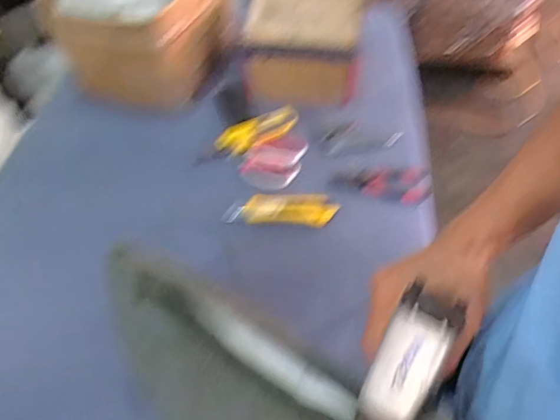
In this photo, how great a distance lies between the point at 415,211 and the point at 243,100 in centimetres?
37.7

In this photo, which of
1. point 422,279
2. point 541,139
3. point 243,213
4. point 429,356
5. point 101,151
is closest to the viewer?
point 429,356

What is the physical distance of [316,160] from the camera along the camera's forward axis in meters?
0.762

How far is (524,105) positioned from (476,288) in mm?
1899

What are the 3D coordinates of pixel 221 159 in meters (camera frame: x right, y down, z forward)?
(-0.105, -0.090, 0.784)

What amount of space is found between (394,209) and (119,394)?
488mm

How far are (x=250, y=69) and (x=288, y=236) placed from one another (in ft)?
1.062

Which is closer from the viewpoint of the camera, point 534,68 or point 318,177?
point 318,177

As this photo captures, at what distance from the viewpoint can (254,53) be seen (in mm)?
777

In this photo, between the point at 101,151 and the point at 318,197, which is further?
the point at 101,151

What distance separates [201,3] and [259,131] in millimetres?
249

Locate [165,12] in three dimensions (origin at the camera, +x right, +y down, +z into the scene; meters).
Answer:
(-0.182, -0.314, 0.697)

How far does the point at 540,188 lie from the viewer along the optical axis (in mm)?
352

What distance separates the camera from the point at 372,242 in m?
0.682

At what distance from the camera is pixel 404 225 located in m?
0.720

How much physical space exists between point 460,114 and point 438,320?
71.05 inches

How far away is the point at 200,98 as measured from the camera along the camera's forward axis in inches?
33.11

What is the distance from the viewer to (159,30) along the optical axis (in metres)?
0.731

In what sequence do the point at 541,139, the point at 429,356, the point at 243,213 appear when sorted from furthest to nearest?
the point at 243,213 > the point at 541,139 > the point at 429,356

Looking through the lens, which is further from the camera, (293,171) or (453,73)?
(453,73)

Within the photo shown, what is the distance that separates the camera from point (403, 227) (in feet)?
2.349

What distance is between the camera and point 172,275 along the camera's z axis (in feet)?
1.354

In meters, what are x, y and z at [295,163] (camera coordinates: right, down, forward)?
(0.027, -0.082, 0.767)
